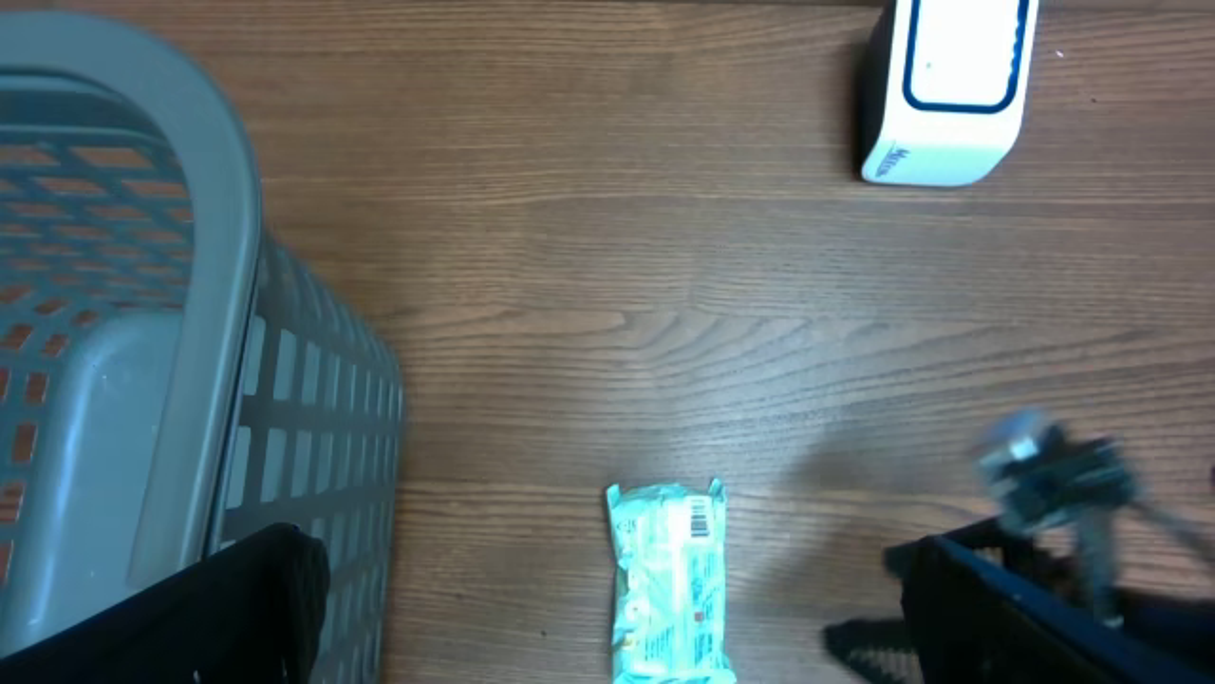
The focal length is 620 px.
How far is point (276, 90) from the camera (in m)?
0.476
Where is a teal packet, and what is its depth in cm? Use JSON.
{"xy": [669, 515], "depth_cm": 39.4}
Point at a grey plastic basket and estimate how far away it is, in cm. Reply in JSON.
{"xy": [204, 399], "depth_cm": 15.2}
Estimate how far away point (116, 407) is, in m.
0.418
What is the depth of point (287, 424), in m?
0.221
